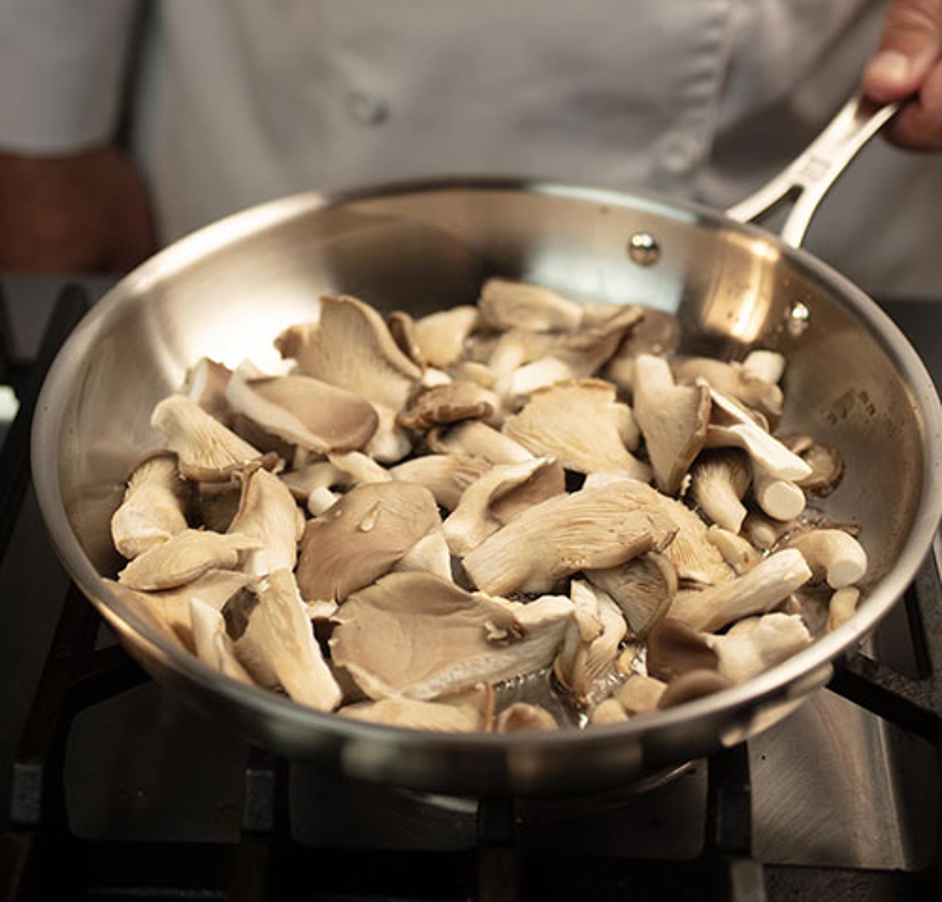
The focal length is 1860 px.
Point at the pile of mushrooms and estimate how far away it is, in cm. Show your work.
Pixel: (488, 516)
Edge pixels: (115, 516), (850, 528)
Span in pixels = sqrt((850 - 115)^2 + (528 - 516)^2) = 735 px
Physical span: about 23.9 cm
Depth = focal length * physical span / span in pixels = 1860 * 23.9 / 735 = 60.5 cm
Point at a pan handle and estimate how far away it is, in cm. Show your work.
Pixel: (816, 166)
Edge pixels: (750, 221), (895, 102)
Span in pixels = sqrt((895 - 750)^2 + (221 - 102)^2) = 188 px
Physical span: about 7.1 cm
Depth = focal length * physical span / span in pixels = 1860 * 7.1 / 188 = 70.2 cm
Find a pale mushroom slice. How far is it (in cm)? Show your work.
Pixel: (441, 637)
Edge pixels: (330, 641), (564, 631)
Span in pixels = sqrt((564 - 330)^2 + (641 - 631)^2) = 234 px
Physical span: about 7.0 cm
Depth = focal length * physical span / span in pixels = 1860 * 7.0 / 234 = 55.6 cm
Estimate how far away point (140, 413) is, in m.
0.678
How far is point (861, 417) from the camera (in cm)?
66.0
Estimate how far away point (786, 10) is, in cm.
78.1
